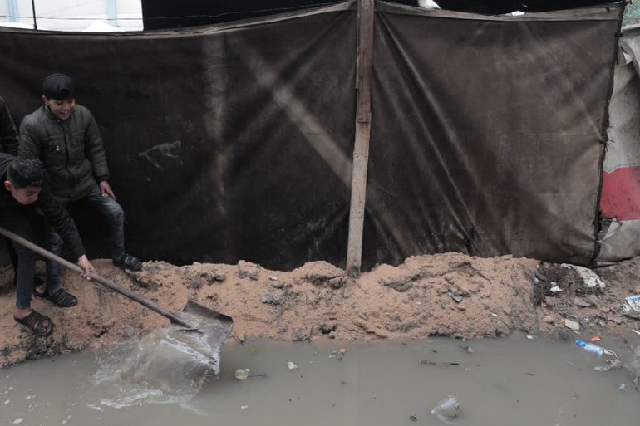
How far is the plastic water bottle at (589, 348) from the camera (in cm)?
370.3
